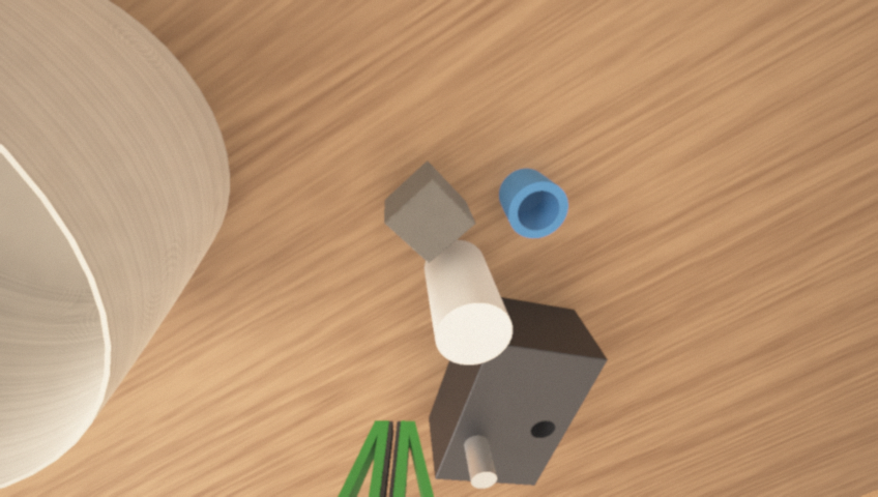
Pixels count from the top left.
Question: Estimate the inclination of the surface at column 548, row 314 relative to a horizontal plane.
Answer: 90°

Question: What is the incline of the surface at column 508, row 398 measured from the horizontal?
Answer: 0°

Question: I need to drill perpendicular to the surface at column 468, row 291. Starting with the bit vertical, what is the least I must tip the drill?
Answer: 90°

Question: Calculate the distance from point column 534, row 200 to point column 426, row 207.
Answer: 70 millimeters

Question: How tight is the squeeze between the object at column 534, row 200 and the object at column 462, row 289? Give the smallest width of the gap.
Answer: 26 millimeters

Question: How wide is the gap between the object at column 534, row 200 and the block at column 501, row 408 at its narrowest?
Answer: 55 millimeters

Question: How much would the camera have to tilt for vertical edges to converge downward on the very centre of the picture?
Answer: 29°

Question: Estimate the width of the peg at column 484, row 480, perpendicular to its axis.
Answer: 15 millimeters

